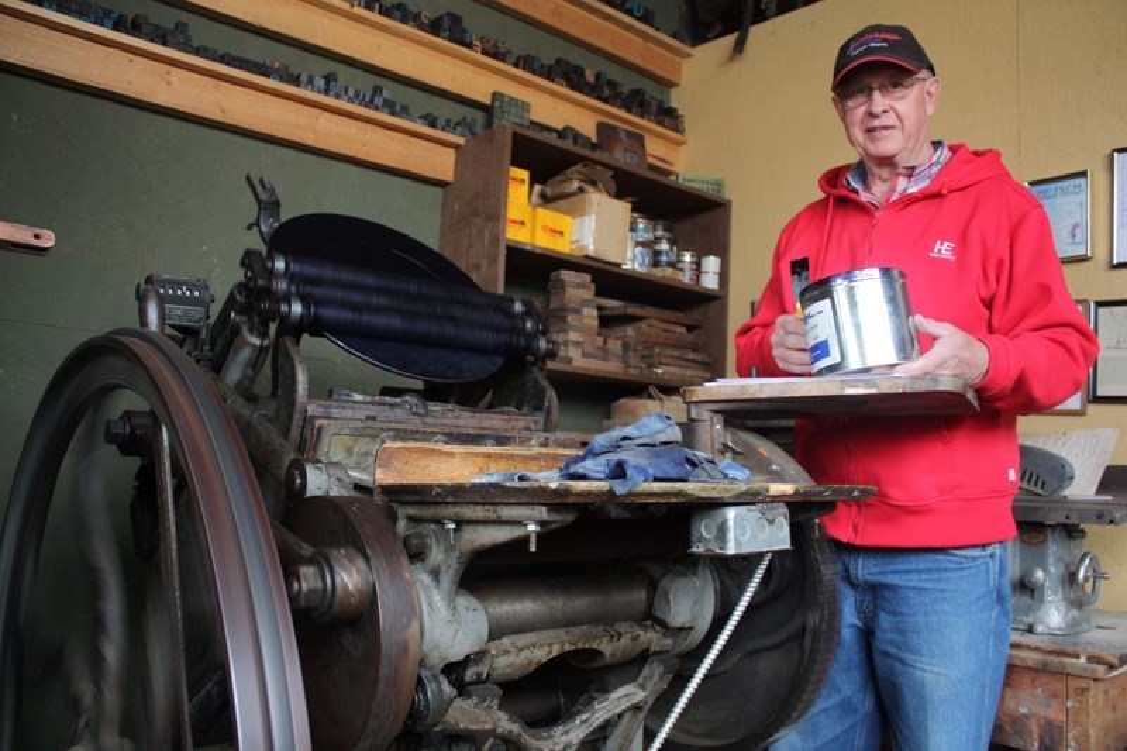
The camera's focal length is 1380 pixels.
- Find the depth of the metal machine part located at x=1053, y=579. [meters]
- 3.060 m
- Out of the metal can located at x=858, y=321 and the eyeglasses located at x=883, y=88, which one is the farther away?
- the eyeglasses
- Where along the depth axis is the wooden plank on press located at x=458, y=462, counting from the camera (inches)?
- 82.4 in
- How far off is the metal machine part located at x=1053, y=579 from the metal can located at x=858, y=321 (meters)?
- 1.277 m
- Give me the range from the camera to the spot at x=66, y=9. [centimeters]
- 365.3 cm
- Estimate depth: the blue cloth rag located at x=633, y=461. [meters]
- 1.860 m
